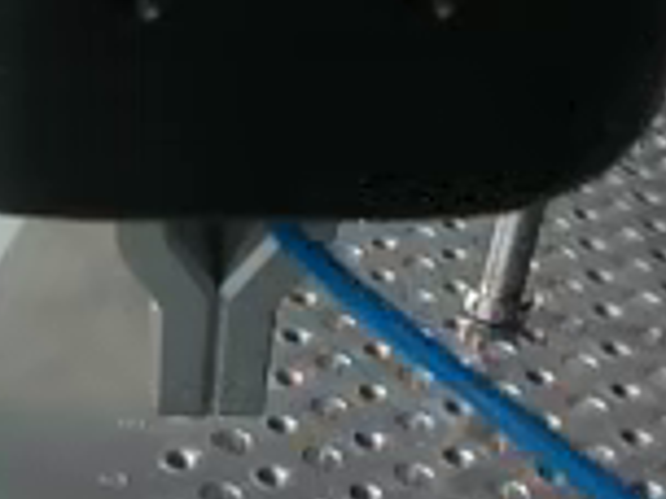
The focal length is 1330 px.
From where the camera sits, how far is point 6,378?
30.3 centimetres

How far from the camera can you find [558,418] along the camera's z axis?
326 mm

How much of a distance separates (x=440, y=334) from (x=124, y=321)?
0.268ft

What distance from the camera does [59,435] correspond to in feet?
0.942

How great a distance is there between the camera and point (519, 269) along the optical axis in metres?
0.357

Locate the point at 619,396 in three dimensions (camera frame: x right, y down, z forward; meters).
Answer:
(0.069, 0.036, 0.342)

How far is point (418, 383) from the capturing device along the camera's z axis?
33.3 cm

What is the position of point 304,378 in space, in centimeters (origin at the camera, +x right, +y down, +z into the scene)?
(-0.7, 3.1, 32.3)

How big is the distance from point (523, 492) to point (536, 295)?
0.299 ft

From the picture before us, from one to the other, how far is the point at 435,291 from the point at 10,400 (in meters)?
0.128

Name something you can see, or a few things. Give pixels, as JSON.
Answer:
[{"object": "blue cable", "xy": [571, 448]}]

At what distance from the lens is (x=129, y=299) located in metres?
0.345

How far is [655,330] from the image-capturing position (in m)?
0.372

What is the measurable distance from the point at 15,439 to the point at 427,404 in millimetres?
98

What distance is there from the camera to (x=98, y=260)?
360 mm
